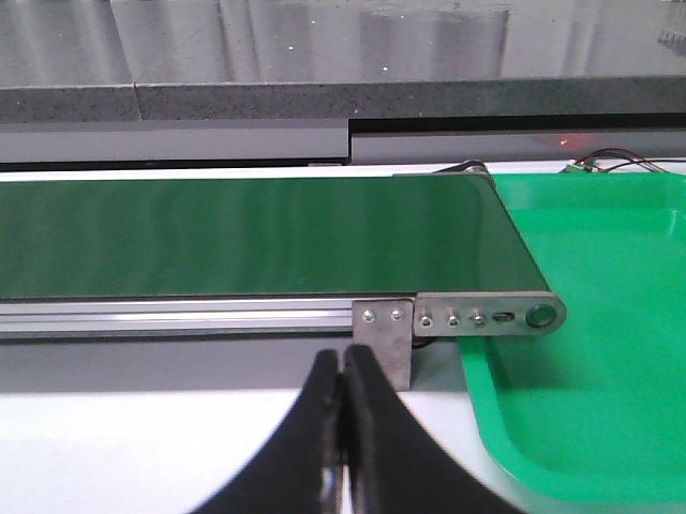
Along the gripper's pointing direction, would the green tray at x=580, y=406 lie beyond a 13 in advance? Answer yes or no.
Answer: no
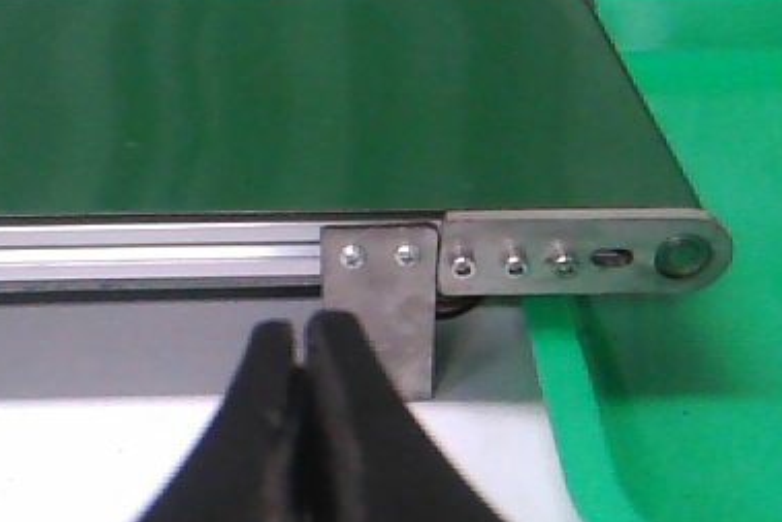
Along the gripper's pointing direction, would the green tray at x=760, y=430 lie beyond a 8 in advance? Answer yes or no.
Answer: no
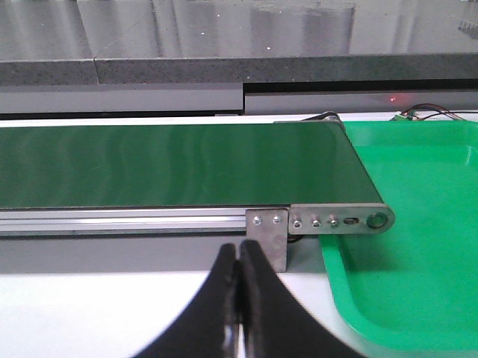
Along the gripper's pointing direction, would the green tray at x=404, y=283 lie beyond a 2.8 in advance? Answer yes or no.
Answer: yes
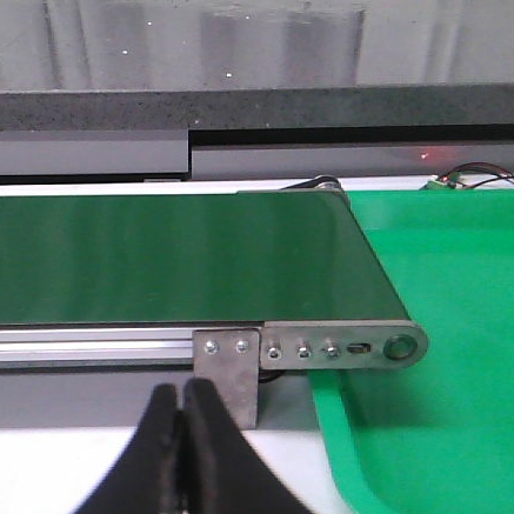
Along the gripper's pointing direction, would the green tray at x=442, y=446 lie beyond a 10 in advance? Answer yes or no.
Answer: no
